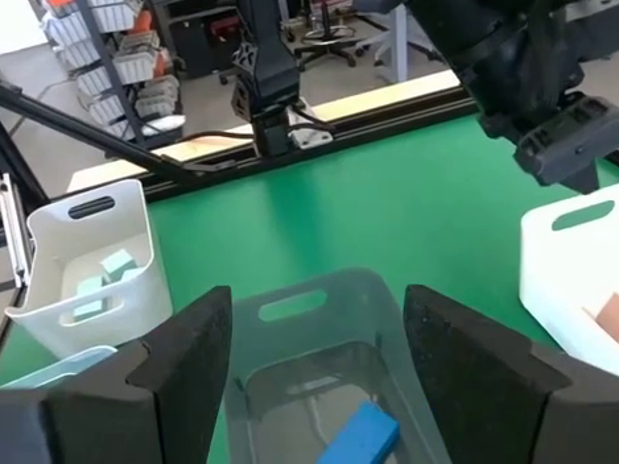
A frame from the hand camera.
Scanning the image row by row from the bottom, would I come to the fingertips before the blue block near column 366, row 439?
no

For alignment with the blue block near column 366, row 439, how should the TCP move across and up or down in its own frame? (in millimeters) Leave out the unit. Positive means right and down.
[50, 176]

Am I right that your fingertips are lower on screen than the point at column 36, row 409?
no

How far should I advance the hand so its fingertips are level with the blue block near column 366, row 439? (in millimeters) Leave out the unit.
121

